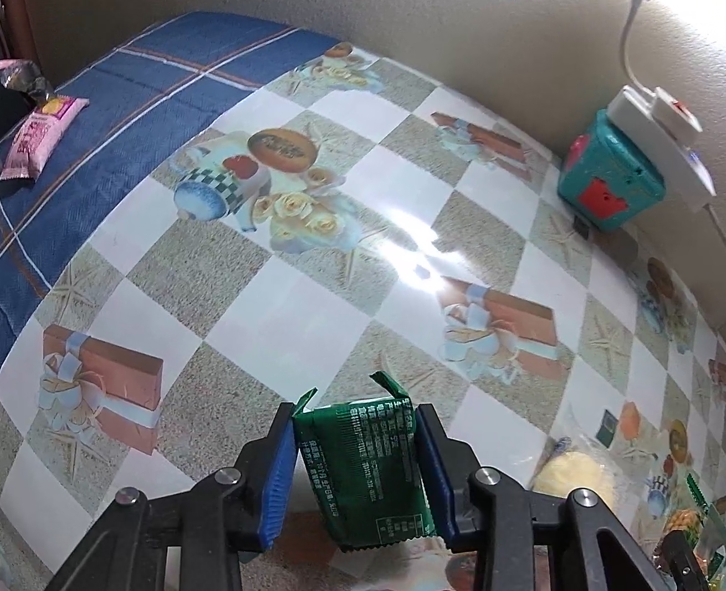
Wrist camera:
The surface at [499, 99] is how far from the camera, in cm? 29.3 cm
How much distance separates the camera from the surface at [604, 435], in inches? 7.3 in
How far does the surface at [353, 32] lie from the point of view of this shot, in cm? 30.3 cm
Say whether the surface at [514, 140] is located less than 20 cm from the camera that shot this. No
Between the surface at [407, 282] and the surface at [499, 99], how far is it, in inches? 9.8 in
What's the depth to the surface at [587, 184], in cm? 24.3 cm
